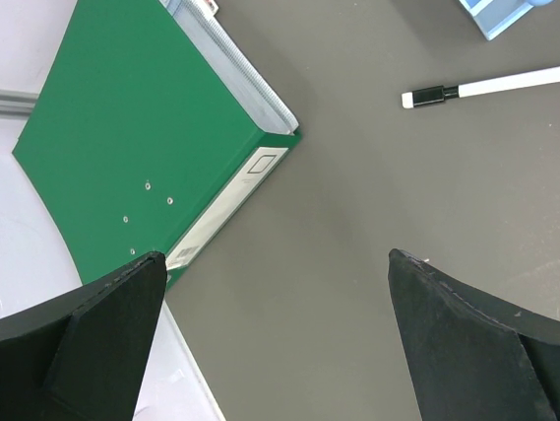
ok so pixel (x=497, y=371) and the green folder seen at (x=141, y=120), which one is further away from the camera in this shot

The green folder seen at (x=141, y=120).

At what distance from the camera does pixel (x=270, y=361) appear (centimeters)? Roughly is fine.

42 centimeters.

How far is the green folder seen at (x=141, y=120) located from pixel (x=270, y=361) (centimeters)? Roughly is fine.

29 centimeters.

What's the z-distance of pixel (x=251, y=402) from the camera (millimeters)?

445 millimeters.

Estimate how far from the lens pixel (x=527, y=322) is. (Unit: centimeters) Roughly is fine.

8 centimeters.

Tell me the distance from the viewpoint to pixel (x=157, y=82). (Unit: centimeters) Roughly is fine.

36 centimeters.

